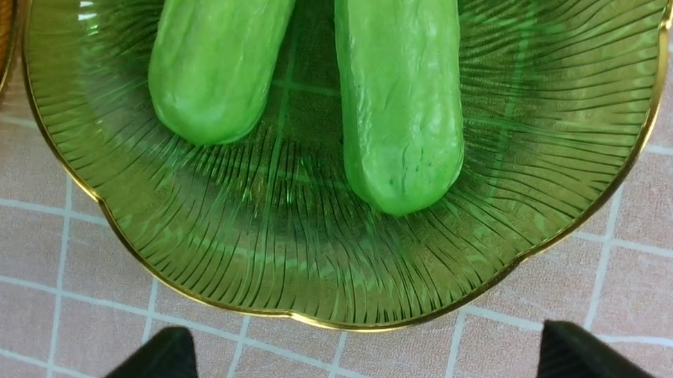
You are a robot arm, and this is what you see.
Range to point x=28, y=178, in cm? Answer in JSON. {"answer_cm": 30.5}
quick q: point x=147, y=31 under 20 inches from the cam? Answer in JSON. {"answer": true}
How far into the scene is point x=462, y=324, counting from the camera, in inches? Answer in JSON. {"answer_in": 10.6}
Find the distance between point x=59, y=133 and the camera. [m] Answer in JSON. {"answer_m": 0.262}
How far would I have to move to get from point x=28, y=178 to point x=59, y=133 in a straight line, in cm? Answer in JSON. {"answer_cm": 5.8}
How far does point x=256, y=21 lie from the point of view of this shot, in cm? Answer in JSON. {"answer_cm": 24.1}
